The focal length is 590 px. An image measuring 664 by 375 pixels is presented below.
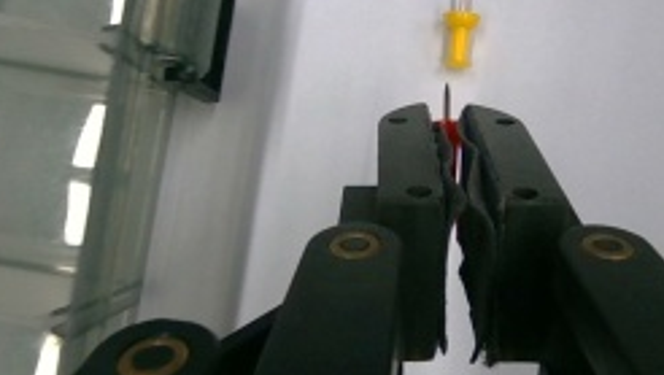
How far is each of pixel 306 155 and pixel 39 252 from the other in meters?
0.065

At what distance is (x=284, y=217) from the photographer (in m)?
0.144

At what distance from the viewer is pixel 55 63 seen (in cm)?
13.9

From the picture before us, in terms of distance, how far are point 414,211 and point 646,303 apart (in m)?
0.031

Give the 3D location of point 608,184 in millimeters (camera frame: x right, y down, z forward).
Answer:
(70, -1, 141)

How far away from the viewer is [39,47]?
0.121 m

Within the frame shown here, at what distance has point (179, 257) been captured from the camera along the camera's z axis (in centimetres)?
14.4

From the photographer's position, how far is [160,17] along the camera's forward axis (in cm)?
11.0

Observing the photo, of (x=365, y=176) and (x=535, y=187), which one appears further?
(x=365, y=176)

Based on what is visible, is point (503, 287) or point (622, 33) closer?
point (503, 287)

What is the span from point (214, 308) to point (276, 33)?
0.223 feet

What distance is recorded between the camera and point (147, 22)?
0.355 ft

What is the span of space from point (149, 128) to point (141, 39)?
0.039 meters

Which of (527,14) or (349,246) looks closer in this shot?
(349,246)

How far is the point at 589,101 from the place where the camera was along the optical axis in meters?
0.142

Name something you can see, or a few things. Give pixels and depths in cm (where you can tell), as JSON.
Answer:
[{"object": "red pushpin", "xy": [449, 130]}, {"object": "yellow pushpin", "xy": [457, 28], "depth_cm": 13.8}]

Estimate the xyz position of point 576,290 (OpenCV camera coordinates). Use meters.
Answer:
(0.028, 0.012, 0.065)

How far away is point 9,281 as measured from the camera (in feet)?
0.448
